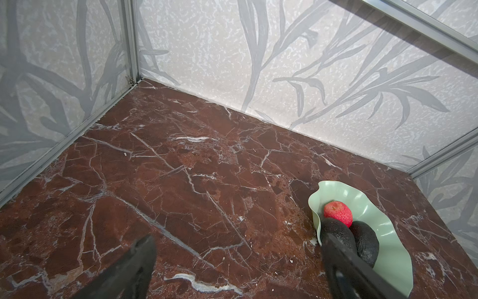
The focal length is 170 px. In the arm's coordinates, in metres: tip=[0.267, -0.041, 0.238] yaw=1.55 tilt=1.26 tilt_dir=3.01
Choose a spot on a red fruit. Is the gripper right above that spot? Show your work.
Red fruit: at (337, 211)
Going straight down, the gripper lands at: (186, 296)
Gap right in the image ≈ 0.305 m
Gap up in the image ≈ 0.141 m
Image right, in the arm's axes = (cos(yaw), sin(yaw)) = (cos(1.55), sin(1.55)) = (0.021, 1.000)
Image up, in the arm's axes = (-sin(yaw), cos(yaw)) = (-1.000, 0.021)
Move = gap right * image right + gap up * image up = 0.305 * (0.021, 1.000) + 0.141 * (-1.000, 0.021) = (-0.135, 0.308) m
Goal = tip + move = (0.267, -0.041) + (-0.135, 0.308) = (0.132, 0.267) m
Length of the move = sqrt((-0.135)^2 + 0.308^2) = 0.336 m
Lined up (within 0.02 m)? 0.336 >= 0.02, so no
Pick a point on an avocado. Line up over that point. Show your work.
Avocado: at (367, 244)
Going straight down, the gripper lands at: (186, 296)
Gap right in the image ≈ 0.349 m
Gap up in the image ≈ 0.078 m
Image right, in the arm's axes = (cos(yaw), sin(yaw)) = (cos(1.55), sin(1.55)) = (0.021, 1.000)
Image up, in the arm's axes = (-sin(yaw), cos(yaw)) = (-1.000, 0.021)
Move = gap right * image right + gap up * image up = 0.349 * (0.021, 1.000) + 0.078 * (-1.000, 0.021) = (-0.071, 0.351) m
Goal = tip + move = (0.267, -0.041) + (-0.071, 0.351) = (0.196, 0.310) m
Length of the move = sqrt((-0.071)^2 + 0.351^2) = 0.358 m
Lined up already (within 0.02 m)? 0.358 >= 0.02, so no
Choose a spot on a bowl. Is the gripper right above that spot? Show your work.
Bowl: at (392, 267)
Going straight down, the gripper lands at: (186, 296)
Gap right in the image ≈ 0.407 m
Gap up in the image ≈ 0.045 m
Image right, in the arm's axes = (cos(yaw), sin(yaw)) = (cos(1.55), sin(1.55)) = (0.021, 1.000)
Image up, in the arm's axes = (-sin(yaw), cos(yaw)) = (-1.000, 0.021)
Move = gap right * image right + gap up * image up = 0.407 * (0.021, 1.000) + 0.045 * (-1.000, 0.021) = (-0.036, 0.408) m
Goal = tip + move = (0.267, -0.041) + (-0.036, 0.408) = (0.231, 0.367) m
Length of the move = sqrt((-0.036)^2 + 0.408^2) = 0.410 m
Lined up (within 0.02 m)? 0.410 >= 0.02, so no
